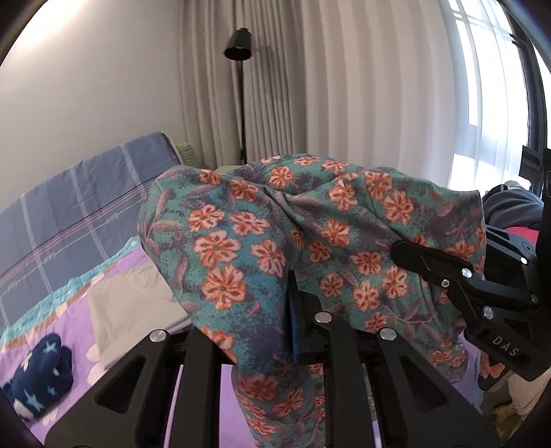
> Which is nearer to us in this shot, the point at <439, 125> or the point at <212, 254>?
The point at <212, 254>, it seems.
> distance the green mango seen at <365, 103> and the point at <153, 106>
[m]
I can't spot any green mango.
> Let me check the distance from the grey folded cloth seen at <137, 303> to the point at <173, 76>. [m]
Estimated: 1.462 m.
